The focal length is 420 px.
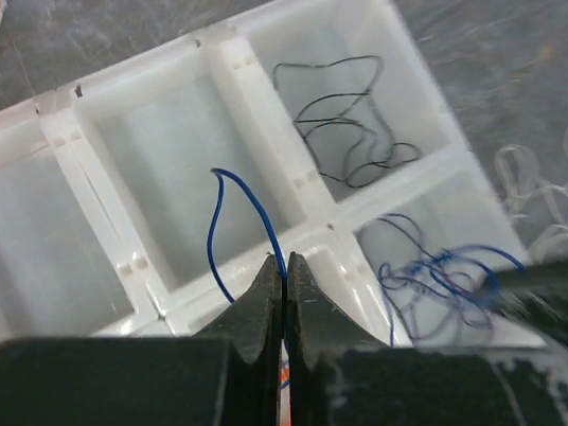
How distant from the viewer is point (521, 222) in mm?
385

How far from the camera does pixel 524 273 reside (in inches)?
6.55

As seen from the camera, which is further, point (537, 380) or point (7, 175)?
point (7, 175)

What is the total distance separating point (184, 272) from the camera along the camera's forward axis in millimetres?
328

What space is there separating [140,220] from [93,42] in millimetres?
159

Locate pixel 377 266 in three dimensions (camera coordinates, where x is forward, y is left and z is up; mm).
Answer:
(352, -80, -45)

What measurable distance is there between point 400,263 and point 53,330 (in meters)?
0.279

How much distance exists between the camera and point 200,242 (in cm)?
33.3

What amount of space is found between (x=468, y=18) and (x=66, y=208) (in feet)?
1.318

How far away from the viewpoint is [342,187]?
13.99 inches

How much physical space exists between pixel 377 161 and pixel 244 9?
0.177 meters

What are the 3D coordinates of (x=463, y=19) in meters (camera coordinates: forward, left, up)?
(0.398, -0.175, 0.188)

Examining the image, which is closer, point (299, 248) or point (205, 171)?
point (299, 248)

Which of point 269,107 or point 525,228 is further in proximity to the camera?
point 525,228

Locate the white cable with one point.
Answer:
(539, 184)

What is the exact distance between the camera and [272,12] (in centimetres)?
32.1

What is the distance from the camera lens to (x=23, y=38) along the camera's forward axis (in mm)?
330

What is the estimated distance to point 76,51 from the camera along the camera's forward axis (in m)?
0.336
